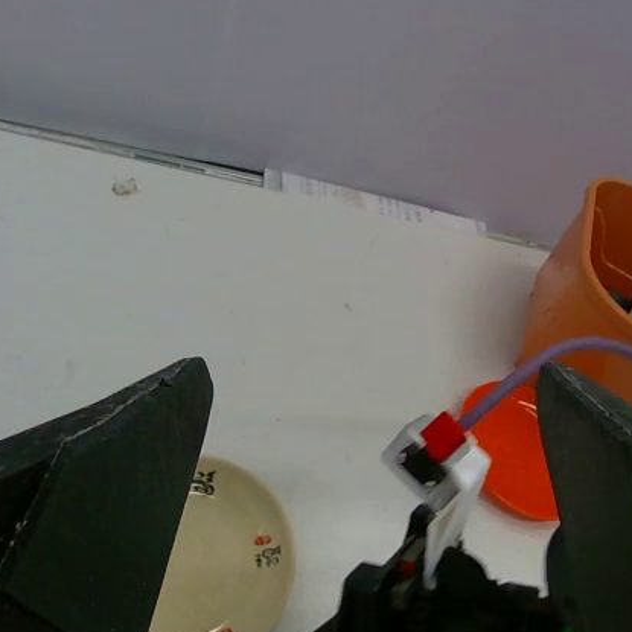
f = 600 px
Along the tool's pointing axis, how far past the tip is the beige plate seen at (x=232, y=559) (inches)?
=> 1.9 inches.
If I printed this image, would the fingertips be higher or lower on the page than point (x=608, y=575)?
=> Higher.
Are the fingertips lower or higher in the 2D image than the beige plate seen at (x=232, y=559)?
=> Higher.
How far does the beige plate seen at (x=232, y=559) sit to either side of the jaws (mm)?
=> Left 110 millimetres.
